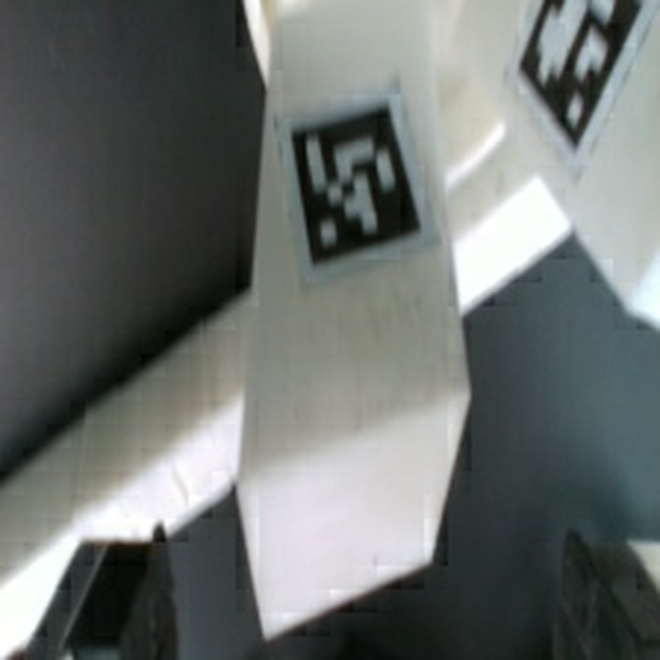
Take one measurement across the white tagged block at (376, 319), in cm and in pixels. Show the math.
Physical size ≈ 3.3 cm
Edges: (254, 311), (459, 326)
Apparent size = √((459 − 254)² + (326 − 311)²) = 206 px
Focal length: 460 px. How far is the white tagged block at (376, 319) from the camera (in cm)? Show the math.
Depth = focal length × physical size ÷ apparent size = 460 × 3.3 ÷ 206 = 7.4 cm
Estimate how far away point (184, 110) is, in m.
0.153
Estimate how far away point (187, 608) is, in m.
0.245
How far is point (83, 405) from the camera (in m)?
0.185
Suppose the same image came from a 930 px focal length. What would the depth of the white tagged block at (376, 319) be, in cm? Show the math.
Depth = focal length × physical size ÷ apparent size = 930 × 3.3 ÷ 206 = 14.9 cm
